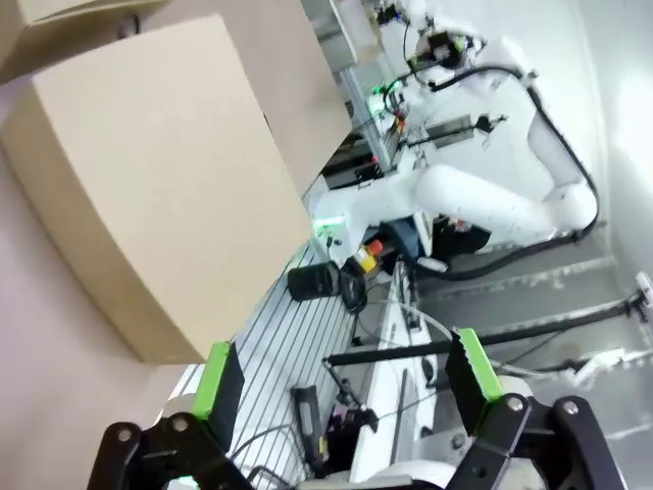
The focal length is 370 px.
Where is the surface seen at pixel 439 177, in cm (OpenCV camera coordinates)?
(25.4, -16.5, 79.8)

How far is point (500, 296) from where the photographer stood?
10.996ft

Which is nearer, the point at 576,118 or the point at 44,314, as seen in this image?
the point at 44,314

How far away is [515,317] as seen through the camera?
3.08 metres

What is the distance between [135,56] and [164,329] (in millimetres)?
212

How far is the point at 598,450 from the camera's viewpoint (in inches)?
2.62

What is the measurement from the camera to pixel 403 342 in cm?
111.2

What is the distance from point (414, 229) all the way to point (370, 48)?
3.709 ft

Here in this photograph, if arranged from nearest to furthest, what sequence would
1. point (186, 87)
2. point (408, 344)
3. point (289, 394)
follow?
point (186, 87)
point (289, 394)
point (408, 344)

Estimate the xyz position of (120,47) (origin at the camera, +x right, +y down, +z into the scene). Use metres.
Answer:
(-0.155, -0.153, 0.219)

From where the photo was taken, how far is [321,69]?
0.87m

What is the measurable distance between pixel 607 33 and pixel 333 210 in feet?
10.15

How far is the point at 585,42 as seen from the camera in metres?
2.43

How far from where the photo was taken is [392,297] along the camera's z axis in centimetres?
114.2

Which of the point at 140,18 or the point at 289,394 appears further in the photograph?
the point at 289,394

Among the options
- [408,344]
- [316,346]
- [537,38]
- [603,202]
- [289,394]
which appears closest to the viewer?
[289,394]

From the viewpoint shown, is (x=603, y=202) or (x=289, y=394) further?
(x=603, y=202)

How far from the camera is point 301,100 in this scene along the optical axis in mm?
730

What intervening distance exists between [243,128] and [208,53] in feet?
0.27

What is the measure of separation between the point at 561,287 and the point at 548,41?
2.35 meters

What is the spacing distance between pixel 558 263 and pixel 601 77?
6.422 ft

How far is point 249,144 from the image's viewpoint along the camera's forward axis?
0.35 m

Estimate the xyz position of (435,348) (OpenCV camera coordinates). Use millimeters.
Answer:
(184, 166, 596)
